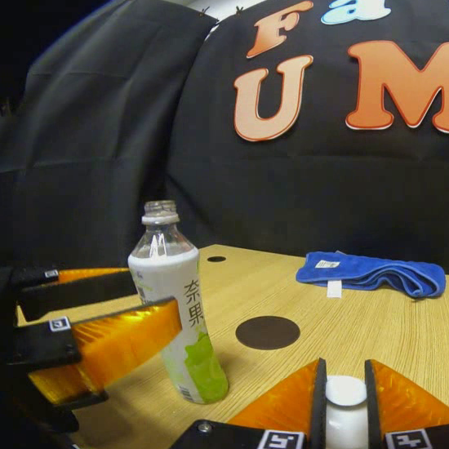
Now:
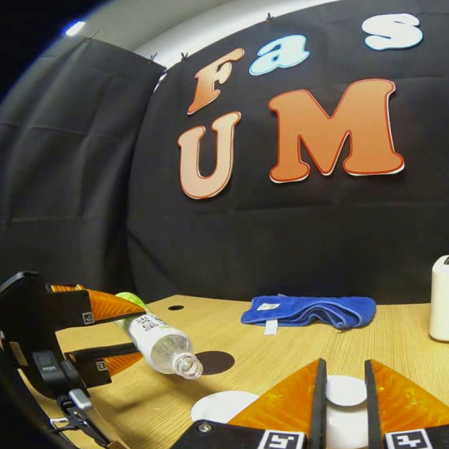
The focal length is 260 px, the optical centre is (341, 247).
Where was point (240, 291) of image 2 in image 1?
[293, 243]
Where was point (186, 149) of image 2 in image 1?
[244, 91]
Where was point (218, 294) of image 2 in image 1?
[266, 246]
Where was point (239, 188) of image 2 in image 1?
[305, 132]
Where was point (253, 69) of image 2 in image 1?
[325, 19]
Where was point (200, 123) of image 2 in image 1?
[262, 66]
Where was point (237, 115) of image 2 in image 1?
[308, 58]
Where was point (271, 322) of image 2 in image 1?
[334, 283]
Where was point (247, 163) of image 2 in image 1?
[318, 107]
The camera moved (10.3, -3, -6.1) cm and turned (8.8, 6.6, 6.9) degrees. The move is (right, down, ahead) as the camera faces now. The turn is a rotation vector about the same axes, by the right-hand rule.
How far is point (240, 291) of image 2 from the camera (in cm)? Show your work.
Match in image 1: (293, 243)
Lens distortion: too large to triangulate
Depth by eye ≈ 75.3 cm
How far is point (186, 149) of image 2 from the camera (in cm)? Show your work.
Match in image 1: (244, 91)
Lens distortion: too large to triangulate
Depth by eye ≈ 74.0 cm
